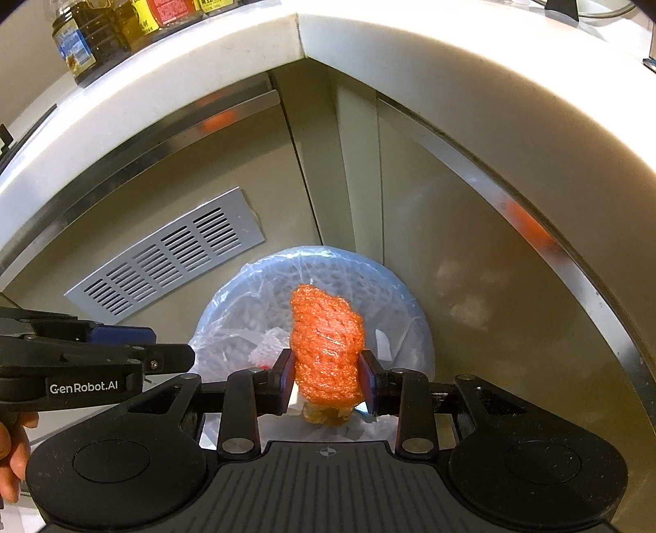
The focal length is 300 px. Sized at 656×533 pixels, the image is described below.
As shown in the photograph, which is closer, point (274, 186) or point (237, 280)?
point (274, 186)

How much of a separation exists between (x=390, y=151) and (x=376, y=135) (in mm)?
20

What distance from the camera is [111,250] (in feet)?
0.79

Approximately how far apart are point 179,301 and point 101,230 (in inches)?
5.34

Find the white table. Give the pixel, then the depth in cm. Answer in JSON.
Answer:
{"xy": [370, 46], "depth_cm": 10.6}

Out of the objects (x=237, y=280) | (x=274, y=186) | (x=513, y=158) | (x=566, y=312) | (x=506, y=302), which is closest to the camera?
(x=513, y=158)

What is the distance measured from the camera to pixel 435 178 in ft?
0.52

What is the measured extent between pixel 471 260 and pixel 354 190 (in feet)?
0.57

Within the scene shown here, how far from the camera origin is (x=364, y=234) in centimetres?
34.6

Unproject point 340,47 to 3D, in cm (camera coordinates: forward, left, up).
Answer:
(12.8, -0.8, 12.6)

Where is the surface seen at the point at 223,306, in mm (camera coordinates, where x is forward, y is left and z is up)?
(325, 112, -24)

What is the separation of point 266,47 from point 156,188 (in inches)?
5.69

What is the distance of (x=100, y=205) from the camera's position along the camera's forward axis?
20.4 centimetres

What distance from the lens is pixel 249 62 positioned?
0.16 metres

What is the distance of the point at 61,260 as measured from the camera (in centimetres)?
21.5

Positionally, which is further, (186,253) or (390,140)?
(186,253)

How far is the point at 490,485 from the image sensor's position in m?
0.04

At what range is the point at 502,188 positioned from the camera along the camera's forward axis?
11.1cm
